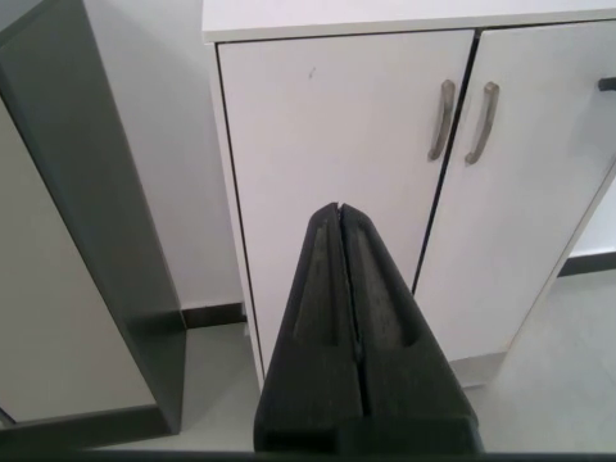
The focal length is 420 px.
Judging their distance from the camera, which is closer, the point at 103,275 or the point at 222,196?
the point at 103,275

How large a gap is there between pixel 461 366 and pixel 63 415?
69.8 centimetres

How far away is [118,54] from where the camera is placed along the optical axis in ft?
1.862

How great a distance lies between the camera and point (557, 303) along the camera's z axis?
97.0cm

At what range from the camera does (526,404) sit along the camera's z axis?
81.6 cm

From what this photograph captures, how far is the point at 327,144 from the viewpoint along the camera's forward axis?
421 mm

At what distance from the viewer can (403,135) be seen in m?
0.430

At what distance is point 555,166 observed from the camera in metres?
0.489

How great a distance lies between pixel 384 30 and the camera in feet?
1.181

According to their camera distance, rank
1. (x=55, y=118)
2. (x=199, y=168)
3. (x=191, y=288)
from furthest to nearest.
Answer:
(x=191, y=288) → (x=199, y=168) → (x=55, y=118)

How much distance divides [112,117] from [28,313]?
0.924 ft

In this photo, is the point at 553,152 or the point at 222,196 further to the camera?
the point at 222,196

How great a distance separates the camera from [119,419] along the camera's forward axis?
0.697 meters

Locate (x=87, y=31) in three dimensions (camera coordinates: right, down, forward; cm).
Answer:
(-27.8, -25.2, 52.7)

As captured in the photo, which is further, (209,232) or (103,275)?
(209,232)

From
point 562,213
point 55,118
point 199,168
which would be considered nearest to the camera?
point 55,118

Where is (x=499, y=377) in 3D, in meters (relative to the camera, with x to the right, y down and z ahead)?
(0.393, 0.301, 0.852)

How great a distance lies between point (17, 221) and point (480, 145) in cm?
48.5

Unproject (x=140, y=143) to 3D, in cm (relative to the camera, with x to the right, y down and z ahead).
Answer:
(-26.1, -13.7, 65.2)

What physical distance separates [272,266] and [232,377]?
1.451ft

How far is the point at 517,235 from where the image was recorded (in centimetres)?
55.6

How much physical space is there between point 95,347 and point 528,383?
2.637 feet

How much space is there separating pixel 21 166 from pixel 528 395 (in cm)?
91.9
